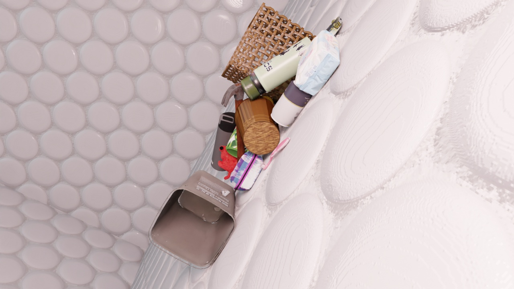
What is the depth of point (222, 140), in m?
1.407
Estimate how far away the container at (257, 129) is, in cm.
106.2
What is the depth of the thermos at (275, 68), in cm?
106.1
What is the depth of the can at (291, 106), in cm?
95.6
